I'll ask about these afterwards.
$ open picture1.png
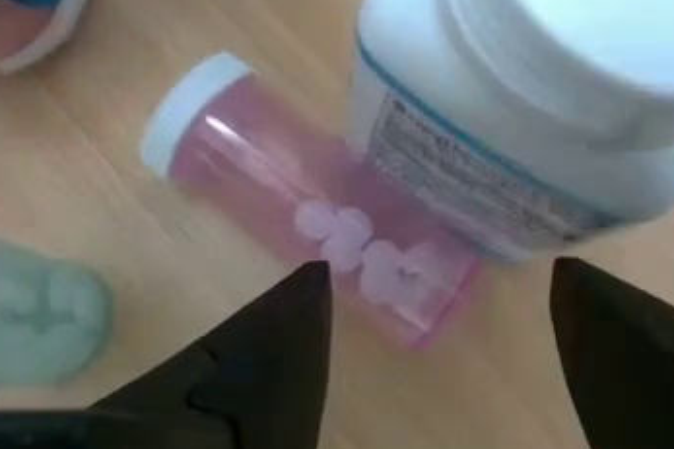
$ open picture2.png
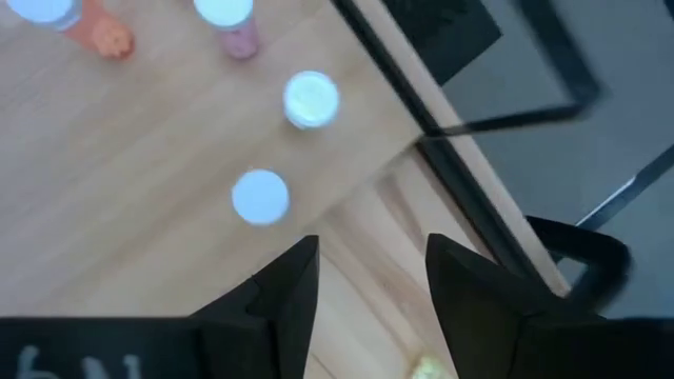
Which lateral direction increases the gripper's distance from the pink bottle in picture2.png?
right

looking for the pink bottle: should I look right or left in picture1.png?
left

